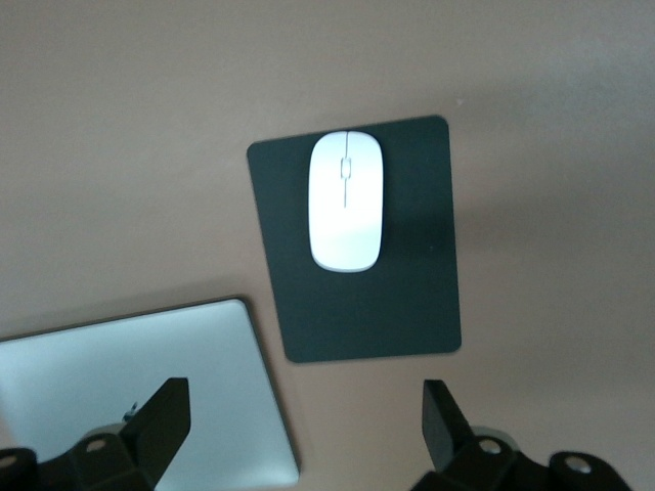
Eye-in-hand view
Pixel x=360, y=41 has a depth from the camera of 30.0cm.
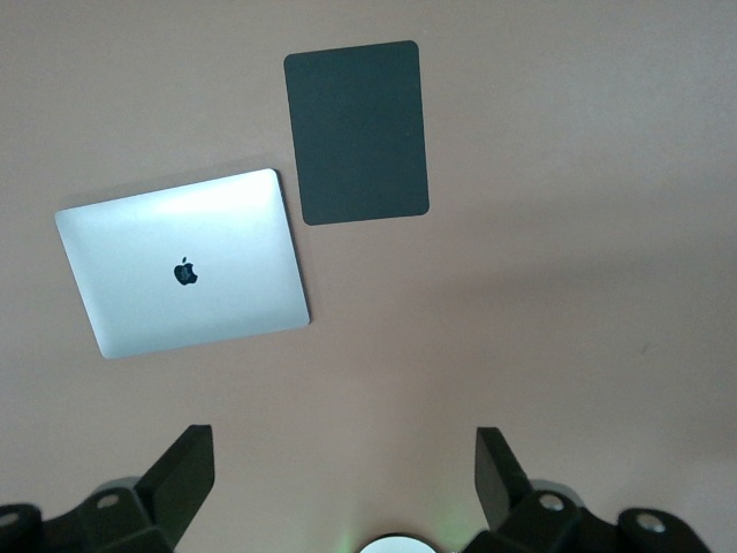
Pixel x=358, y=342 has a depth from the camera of 62.3cm.
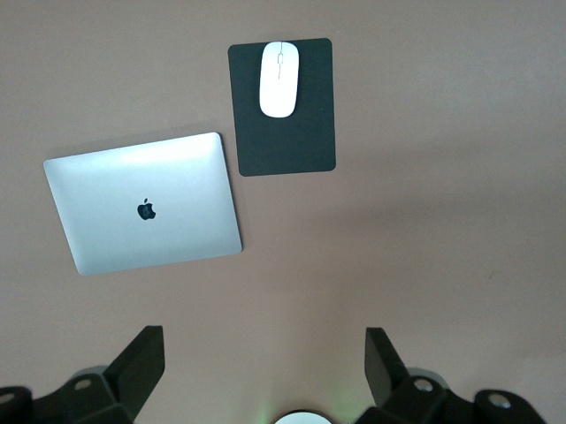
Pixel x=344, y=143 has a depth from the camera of 57.5cm.
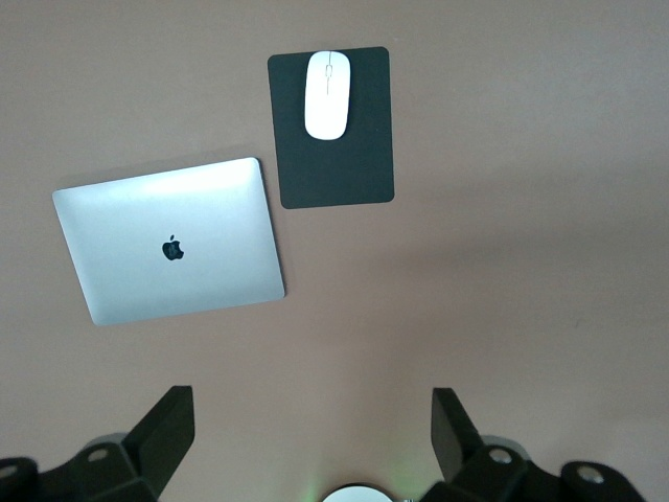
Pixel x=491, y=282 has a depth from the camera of 62.1cm.
